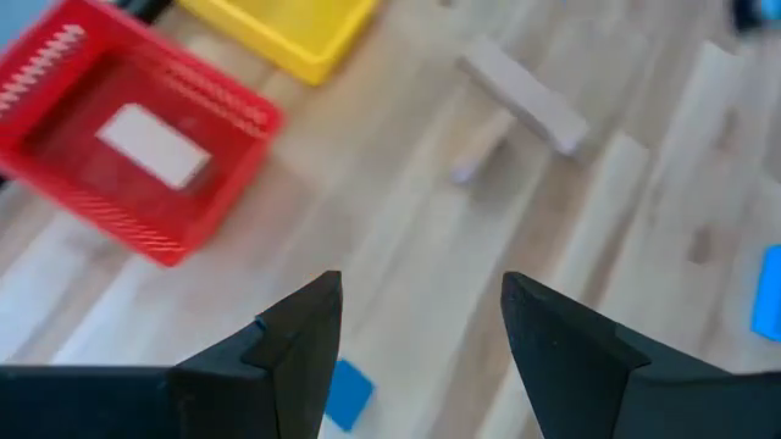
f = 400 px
After turning this image a quarter turn counterclockwise, is the pale wood block located at (538, 105) above or below the blue block located at (350, 384)?
above
If a box is put right beside the pale wood block located at (538, 105) on its left-hand side in the picture, is it horizontally closer to the blue block located at (350, 384) than the pale wood block located at (538, 105) is?
yes
Sweeping your gaze down the frame from its upper edge, which would you notice first, the blue block located at (350, 384) or the pale wood block located at (538, 105)?
the pale wood block
